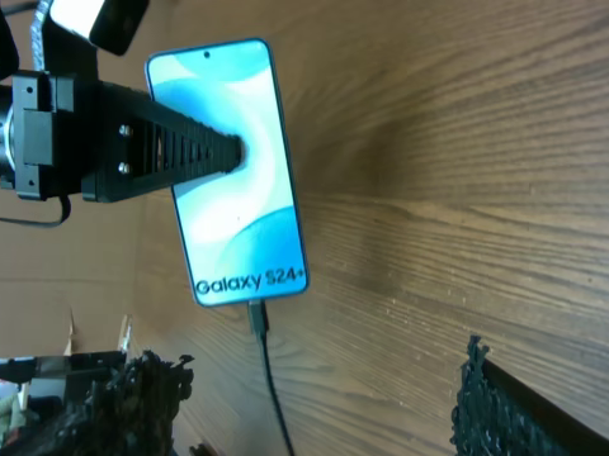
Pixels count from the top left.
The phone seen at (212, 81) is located 20 centimetres from the end effector's fingertips.
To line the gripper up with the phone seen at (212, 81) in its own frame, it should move 7 centimetres left and 5 centimetres up.
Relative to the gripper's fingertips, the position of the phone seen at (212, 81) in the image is higher.
